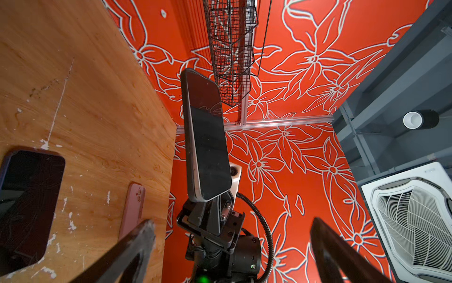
estimated depth of the phone at (209, 180) = 7.3 inches.
gripper lateral delta to the phone at (209, 180) = Left: 0.8 inches.
